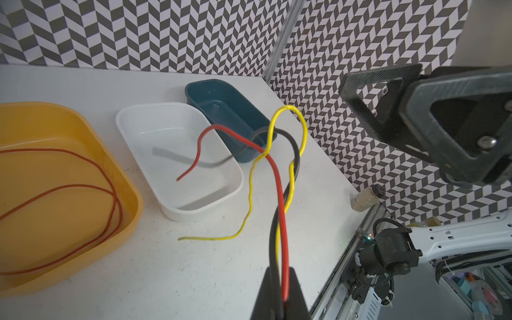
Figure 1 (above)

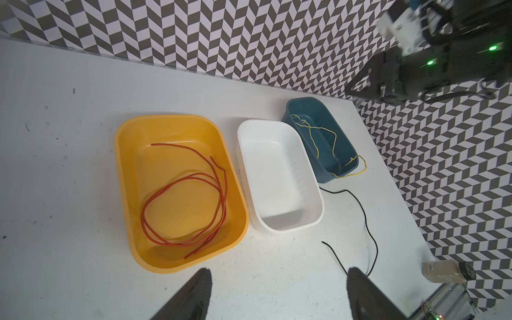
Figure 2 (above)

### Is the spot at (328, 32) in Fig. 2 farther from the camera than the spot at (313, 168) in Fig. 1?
no

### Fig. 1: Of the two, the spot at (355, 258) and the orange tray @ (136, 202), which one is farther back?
the spot at (355, 258)

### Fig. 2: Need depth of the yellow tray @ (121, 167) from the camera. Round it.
27 cm

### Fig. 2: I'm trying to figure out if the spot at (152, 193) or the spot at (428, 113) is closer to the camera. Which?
the spot at (152, 193)

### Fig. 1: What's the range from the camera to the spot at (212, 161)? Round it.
46 cm

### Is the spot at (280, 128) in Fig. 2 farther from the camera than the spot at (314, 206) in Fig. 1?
no

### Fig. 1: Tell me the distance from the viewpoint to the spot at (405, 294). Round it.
50 cm

